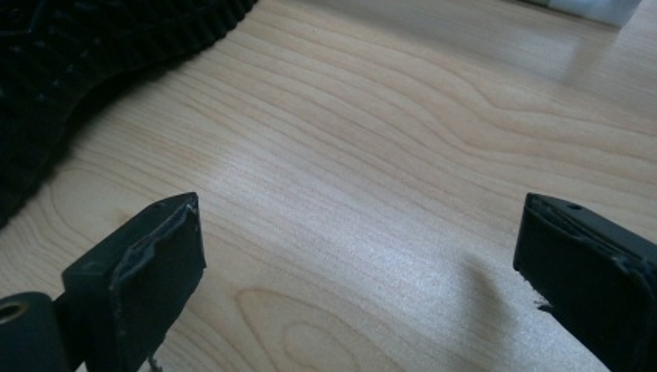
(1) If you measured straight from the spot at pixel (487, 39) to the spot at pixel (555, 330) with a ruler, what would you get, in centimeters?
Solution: 13.2
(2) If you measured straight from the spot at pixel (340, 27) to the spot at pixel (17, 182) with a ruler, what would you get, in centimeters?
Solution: 15.6
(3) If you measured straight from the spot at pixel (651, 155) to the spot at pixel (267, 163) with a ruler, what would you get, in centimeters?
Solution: 14.9
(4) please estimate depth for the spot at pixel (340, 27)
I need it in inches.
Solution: 6.9
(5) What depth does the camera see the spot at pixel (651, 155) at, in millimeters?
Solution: 128
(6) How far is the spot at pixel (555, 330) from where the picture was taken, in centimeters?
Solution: 10.2
